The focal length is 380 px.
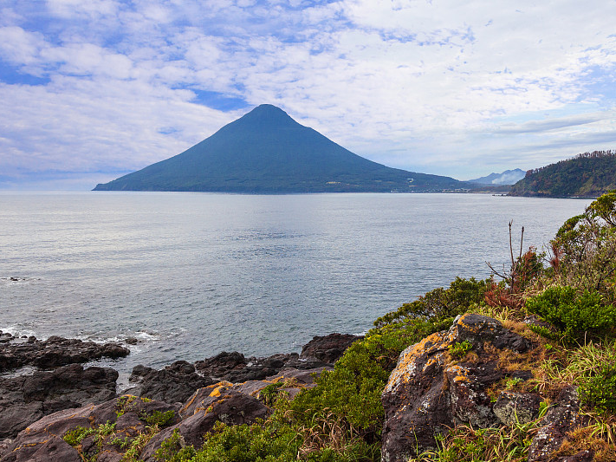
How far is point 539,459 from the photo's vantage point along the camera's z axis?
422 centimetres

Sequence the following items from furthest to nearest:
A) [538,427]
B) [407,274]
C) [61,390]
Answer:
[407,274] → [61,390] → [538,427]

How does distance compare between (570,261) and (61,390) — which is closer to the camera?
(570,261)

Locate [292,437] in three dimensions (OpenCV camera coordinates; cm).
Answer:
(-27, 348, 641)

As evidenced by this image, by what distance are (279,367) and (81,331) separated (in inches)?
576

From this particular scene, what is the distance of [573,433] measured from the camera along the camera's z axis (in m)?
4.17

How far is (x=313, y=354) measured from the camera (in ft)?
71.0

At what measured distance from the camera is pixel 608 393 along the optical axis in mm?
4202

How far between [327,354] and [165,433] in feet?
46.2

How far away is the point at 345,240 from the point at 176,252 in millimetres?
27298

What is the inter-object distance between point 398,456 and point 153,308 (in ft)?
90.8

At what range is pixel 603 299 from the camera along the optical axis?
616 cm

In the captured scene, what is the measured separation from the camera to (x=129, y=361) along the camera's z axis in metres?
21.5

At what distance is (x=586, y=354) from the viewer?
5.27 m

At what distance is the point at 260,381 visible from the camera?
446 inches

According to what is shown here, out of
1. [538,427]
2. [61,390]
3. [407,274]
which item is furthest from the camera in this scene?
[407,274]

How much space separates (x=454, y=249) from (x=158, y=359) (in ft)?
141

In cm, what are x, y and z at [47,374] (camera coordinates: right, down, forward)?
(-1298, 717, 1861)

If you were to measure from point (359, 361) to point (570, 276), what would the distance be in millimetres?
4755

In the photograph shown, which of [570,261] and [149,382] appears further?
[149,382]

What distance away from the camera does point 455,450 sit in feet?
16.6

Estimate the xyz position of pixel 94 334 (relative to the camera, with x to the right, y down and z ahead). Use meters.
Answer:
(-14.08, 6.82, 24.76)

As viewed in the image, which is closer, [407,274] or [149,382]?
[149,382]
